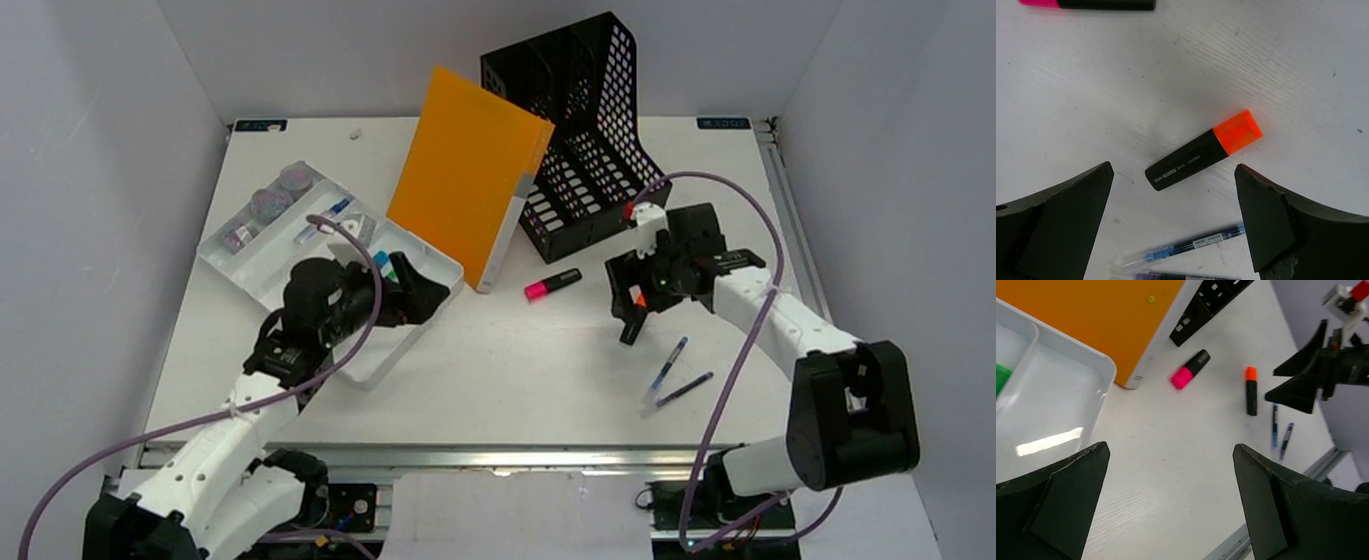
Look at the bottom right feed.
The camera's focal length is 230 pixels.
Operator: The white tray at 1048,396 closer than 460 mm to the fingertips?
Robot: Yes.
